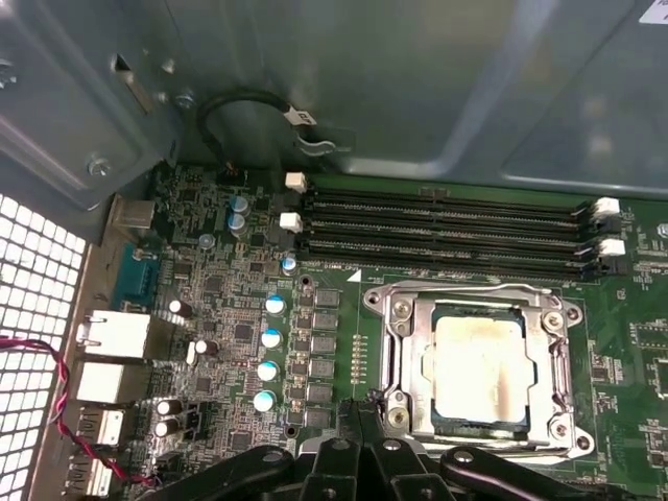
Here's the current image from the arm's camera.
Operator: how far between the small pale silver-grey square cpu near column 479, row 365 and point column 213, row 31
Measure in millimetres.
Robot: 166 millimetres
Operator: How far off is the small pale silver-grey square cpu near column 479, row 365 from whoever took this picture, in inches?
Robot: 7.1 inches
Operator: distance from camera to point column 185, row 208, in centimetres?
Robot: 20.7 centimetres
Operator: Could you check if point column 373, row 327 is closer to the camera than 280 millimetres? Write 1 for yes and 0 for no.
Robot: 1
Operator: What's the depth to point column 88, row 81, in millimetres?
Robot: 116 millimetres
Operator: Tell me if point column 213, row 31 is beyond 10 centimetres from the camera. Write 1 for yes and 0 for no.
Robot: 1
